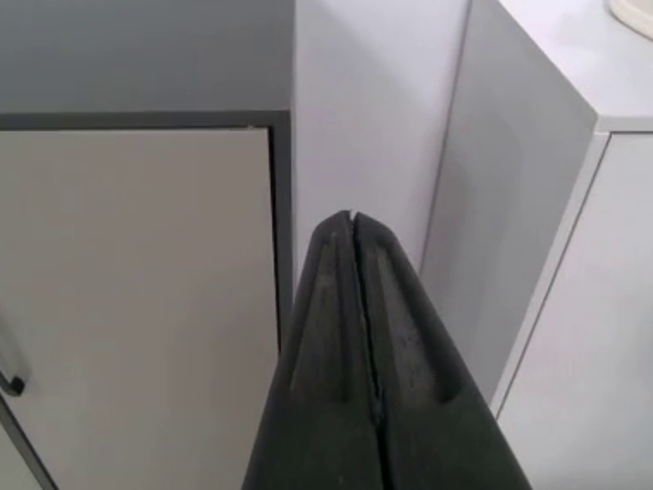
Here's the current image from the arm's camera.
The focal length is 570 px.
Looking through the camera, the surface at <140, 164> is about 337 mm away.
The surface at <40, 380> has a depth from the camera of 461 mm.
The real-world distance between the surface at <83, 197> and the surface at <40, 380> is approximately 204 mm.
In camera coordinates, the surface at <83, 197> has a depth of 346 mm.
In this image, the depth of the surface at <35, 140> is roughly 328 mm.
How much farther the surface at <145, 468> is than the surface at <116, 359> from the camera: 118 mm.
